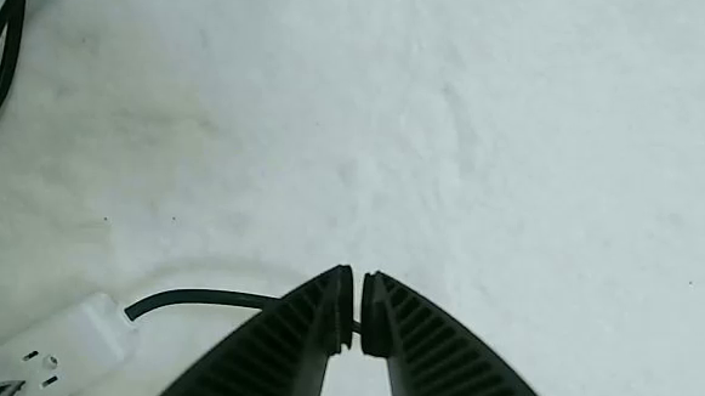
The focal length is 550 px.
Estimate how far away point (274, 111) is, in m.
0.203
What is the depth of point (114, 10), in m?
0.195
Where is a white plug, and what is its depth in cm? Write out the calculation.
Pixel: (61, 355)
Opposite edges: (46, 321), (82, 388)
Size in the image = √((82 − 46)² + (388 − 321)²) = 76 px
Physical size ≈ 3.2 cm
Depth = focal length × physical size ÷ size in the image = 550 × 3.2 ÷ 76 = 23.2 cm
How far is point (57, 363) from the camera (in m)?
0.226
